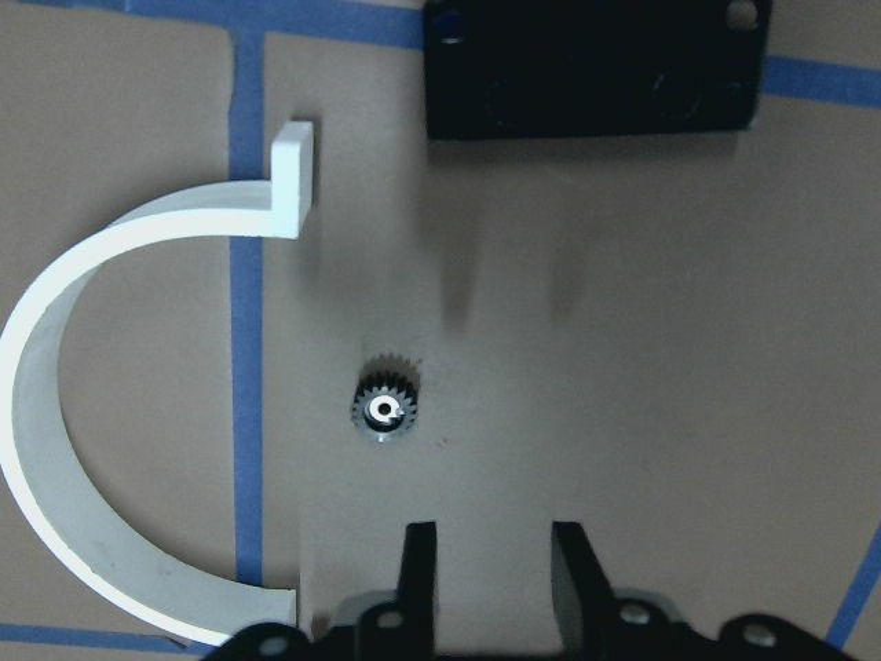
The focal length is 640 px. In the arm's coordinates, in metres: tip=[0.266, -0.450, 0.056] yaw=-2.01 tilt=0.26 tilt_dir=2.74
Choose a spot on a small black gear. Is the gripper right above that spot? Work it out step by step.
Small black gear: at (383, 406)
Where the gripper would land: (478, 428)
Error right in the image ≈ -0.031 m
Error up in the image ≈ 0.015 m
Image right, in the arm's axes = (cos(yaw), sin(yaw)) = (cos(-2.01), sin(-2.01)) = (-0.425, -0.905)
Image up, in the arm's axes = (-sin(yaw), cos(yaw)) = (0.905, -0.425)
Move = error right × image right + error up × image up = -0.031 × (-0.425, -0.905) + 0.015 × (0.905, -0.425) = (0.027, 0.022) m
New position = tip + move = (0.266, -0.450) + (0.027, 0.022) = (0.293, -0.428) m
Length of the move = √(0.027² + 0.022²) = 0.035 m
Lined up (within 0.02 m)? 0.035 ≥ 0.02, so no
